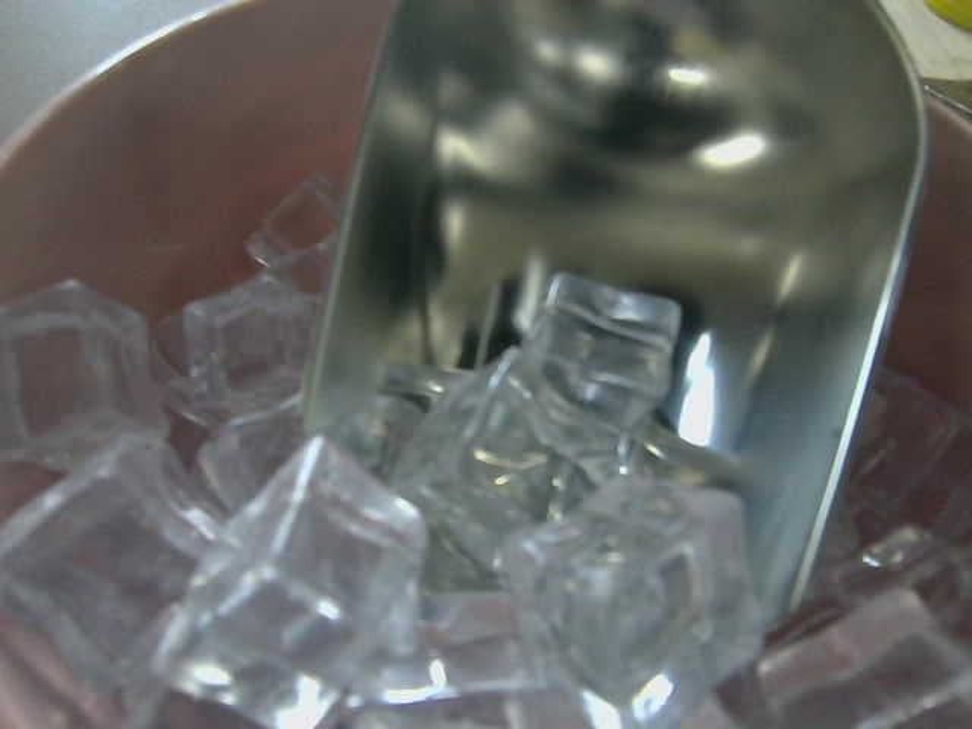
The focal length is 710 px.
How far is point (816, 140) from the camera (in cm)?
15.4
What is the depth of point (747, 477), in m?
0.147
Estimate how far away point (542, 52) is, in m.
0.162
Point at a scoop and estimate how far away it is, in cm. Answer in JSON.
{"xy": [710, 155], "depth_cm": 16.5}
